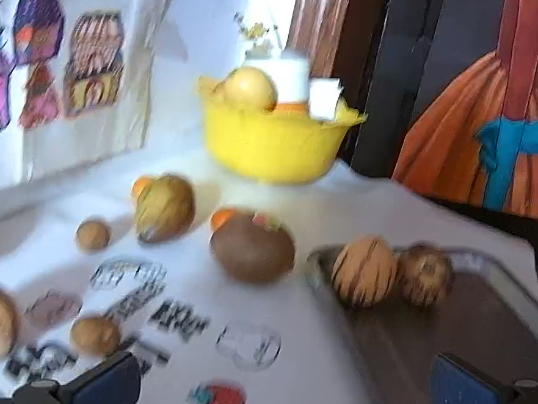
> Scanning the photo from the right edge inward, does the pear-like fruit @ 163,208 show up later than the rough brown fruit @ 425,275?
Yes.
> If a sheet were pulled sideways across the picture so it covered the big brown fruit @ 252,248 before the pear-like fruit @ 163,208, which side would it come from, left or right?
Right.
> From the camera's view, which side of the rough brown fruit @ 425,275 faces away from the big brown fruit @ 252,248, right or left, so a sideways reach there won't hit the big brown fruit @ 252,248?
Right.
